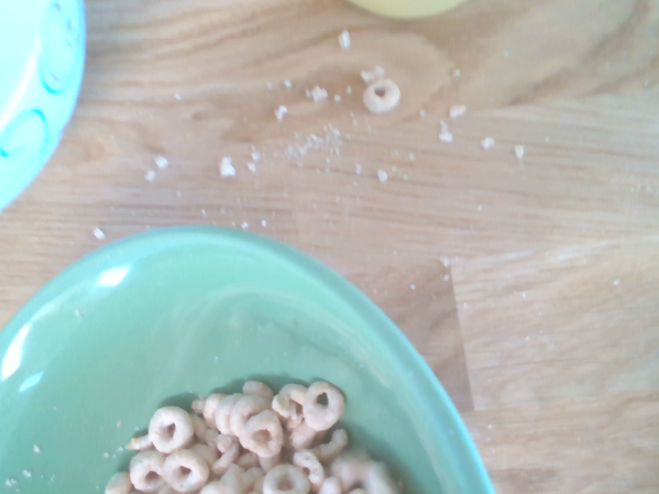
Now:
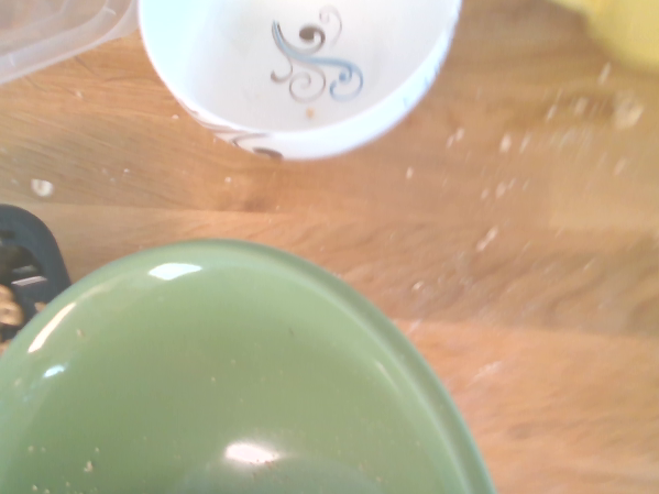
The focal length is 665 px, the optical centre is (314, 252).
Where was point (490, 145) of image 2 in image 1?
[207, 173]
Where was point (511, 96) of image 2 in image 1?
[225, 96]
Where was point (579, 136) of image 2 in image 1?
[324, 141]
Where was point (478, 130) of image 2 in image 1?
[187, 153]
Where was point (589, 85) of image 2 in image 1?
[327, 64]
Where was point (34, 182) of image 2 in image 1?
out of view
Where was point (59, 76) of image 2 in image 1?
out of view
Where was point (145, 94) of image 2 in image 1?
out of view
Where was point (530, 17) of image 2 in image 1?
out of view
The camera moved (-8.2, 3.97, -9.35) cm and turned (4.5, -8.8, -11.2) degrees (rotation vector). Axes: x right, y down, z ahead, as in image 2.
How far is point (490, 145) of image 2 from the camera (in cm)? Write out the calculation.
Match in image 1: (207, 173)
Lens distortion: small
With the camera's turn undone = (207, 173) rotated by (-4.5, 8.8, 11.2) degrees = (322, 217)
Shift in x = 322 - 490 = -168 px
Pixels from centre = 322 - 314 = 8 px
Depth = (focal length * move right - pixels from centre * move ahead) / shift = (665 * (-8.2) - 8 * (-9.35)) / (-168) = (-5453 - (-74.8)) / (-168) = -5378.2 / (-168) = 32.0 cm
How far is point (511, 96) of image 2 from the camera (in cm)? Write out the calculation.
Match in image 1: (225, 96)
Lens distortion: small
With the camera's turn undone = (225, 96) rotated by (-4.5, 8.8, 11.2) degrees = (354, 147)
Shift in x = 354 - 511 = -157 px
Pixels from centre = 354 - 314 = 40 px
Depth = (focal length * move right - pixels from centre * move ahead) / shift = (665 * (-8.2) - 40 * (-9.35)) / (-157) = (-5453 - (-374)) / (-157) = -5079 / (-157) = 32.4 cm
